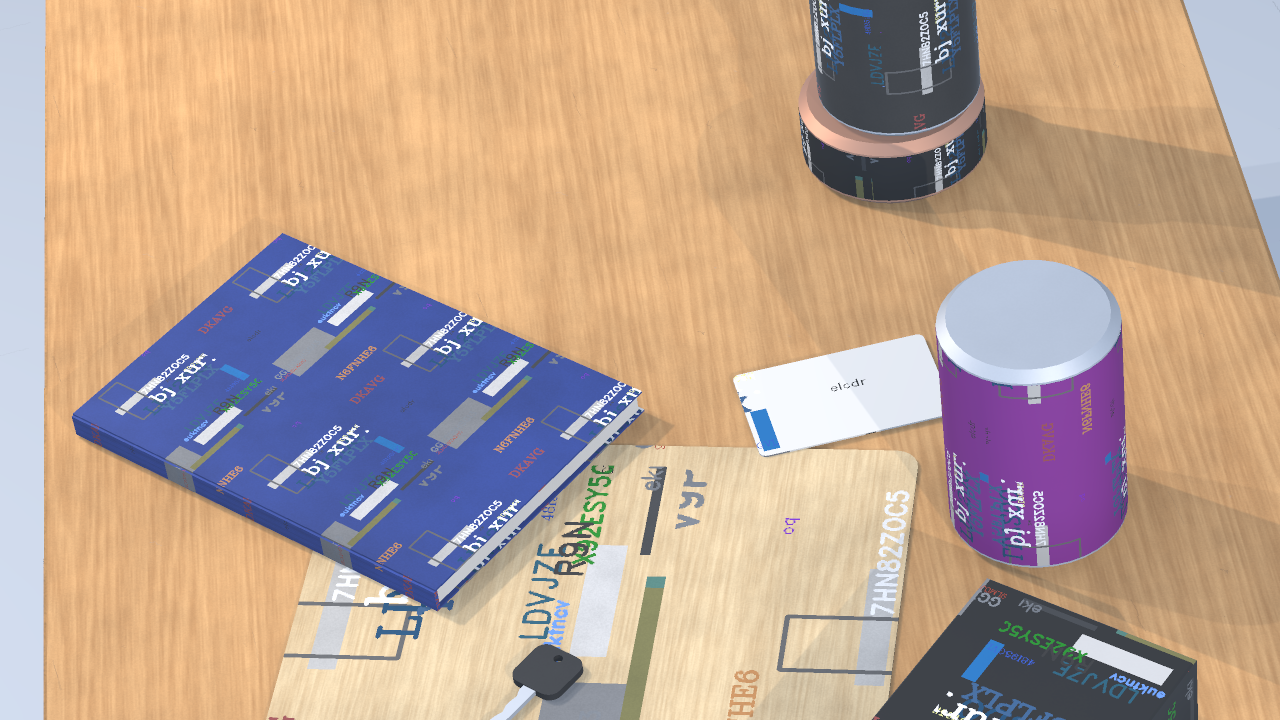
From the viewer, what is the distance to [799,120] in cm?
193.1

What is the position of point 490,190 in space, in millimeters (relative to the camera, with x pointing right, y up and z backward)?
(-69, 79, -1916)

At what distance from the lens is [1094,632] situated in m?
1.62

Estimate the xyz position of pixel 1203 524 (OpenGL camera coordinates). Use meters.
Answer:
(0.233, -0.068, -1.706)

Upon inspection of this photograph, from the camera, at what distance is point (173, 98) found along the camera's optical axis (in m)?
1.99

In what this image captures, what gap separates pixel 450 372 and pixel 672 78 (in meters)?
0.23

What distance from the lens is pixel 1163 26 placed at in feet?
6.41

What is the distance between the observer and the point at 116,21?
6.709 feet

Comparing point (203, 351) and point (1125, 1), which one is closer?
point (203, 351)

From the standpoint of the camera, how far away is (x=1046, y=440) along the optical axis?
164.4 cm

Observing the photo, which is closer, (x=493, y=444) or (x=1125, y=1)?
(x=493, y=444)

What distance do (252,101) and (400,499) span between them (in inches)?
12.25

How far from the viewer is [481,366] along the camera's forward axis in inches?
71.10

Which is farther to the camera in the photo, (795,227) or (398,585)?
(795,227)

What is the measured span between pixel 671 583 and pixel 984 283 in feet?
0.60

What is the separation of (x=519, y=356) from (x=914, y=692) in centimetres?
29.1

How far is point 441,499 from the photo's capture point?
1.75 m
